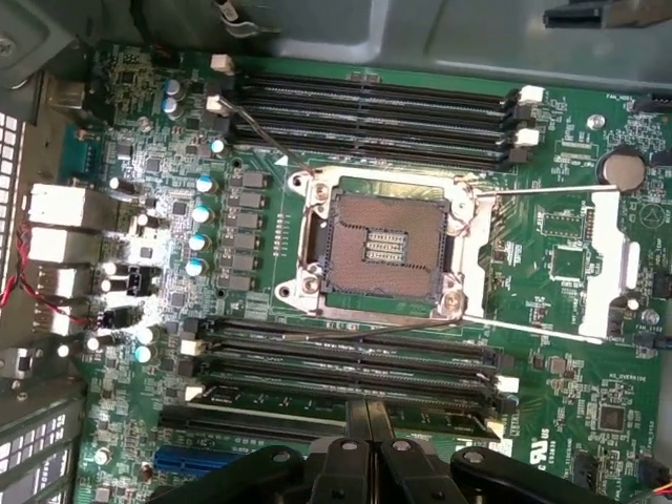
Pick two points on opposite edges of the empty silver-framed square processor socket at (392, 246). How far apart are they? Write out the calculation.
Real size ≈ 8.7 cm
Endpoints: (299, 238), (478, 255)
Size in pixels = √((478 - 299)² + (255 - 238)²) = 180 px
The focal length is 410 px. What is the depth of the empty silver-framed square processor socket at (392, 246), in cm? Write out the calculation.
Distance from the camera = focal length · real size / size in pixels = 410 · 8.7 / 180 = 19.8 cm
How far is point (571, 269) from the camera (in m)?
0.206
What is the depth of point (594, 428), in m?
0.202
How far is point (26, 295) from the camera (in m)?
0.189
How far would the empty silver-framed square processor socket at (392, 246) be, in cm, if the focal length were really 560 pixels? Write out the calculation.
Distance from the camera = focal length · real size / size in pixels = 560 · 8.7 / 180 = 27.1 cm
